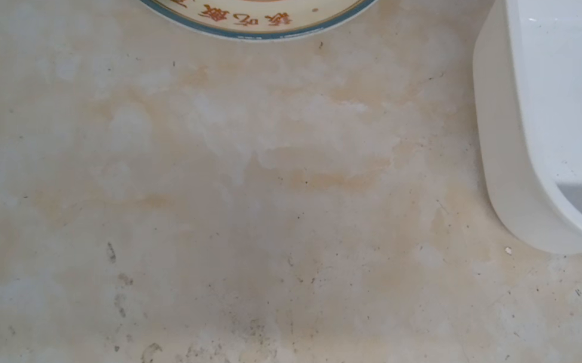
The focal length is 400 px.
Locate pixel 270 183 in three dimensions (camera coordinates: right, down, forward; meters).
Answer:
(-0.010, 0.003, 0.226)

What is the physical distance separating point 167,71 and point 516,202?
0.652 feet

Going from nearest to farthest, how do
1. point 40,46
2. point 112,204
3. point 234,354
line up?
point 234,354
point 112,204
point 40,46

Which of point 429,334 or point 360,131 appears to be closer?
point 429,334

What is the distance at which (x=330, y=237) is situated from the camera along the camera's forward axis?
0.218 metres

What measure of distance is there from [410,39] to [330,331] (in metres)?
0.169

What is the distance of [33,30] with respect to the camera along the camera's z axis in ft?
0.816

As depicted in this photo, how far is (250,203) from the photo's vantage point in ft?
0.729

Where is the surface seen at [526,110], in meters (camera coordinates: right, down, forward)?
(0.101, -0.027, 0.172)

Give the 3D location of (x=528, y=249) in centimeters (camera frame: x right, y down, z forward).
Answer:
(13.5, 3.7, 21.7)

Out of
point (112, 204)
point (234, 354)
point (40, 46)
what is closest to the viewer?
point (234, 354)

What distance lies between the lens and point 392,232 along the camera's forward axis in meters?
0.219

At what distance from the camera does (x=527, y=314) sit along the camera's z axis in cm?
20.7

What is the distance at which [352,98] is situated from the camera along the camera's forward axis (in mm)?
241

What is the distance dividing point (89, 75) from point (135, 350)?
0.145 meters

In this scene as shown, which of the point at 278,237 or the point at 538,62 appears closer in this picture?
the point at 278,237

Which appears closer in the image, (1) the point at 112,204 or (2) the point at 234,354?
(2) the point at 234,354

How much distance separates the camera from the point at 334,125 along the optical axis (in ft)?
0.774

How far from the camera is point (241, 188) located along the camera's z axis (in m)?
0.225

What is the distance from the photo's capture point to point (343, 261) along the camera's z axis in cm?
21.4

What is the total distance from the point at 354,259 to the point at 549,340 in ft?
0.375

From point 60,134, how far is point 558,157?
0.282 meters

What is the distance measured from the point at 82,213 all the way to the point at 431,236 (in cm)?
19.0
